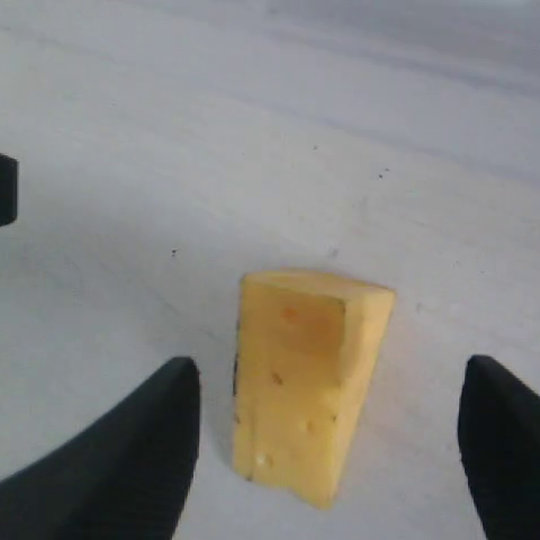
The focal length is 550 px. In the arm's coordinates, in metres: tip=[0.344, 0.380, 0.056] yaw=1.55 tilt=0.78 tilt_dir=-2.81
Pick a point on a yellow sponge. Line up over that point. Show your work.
Yellow sponge: at (306, 383)
Spot straight below the gripper: (387, 415)
Offset right in the image ≈ -0.015 m
Offset up in the image ≈ 0.007 m
Image right, in the arm's axes = (cos(yaw), sin(yaw)) = (cos(1.55), sin(1.55)) = (0.021, 1.000)
Image up, in the arm's axes = (-sin(yaw), cos(yaw)) = (-1.000, 0.021)
Move = offset right · image right + offset up · image up = -0.015 · (0.021, 1.000) + 0.007 · (-1.000, 0.021) = (-0.007, -0.015) m
Goal = tip + move = (0.344, 0.380) + (-0.007, -0.015) = (0.337, 0.365) m
Length of the move = √((-0.007)² + (-0.015)²) = 0.017 m
Already lined up (within 0.02 m)? 0.017 < 0.02, so yes
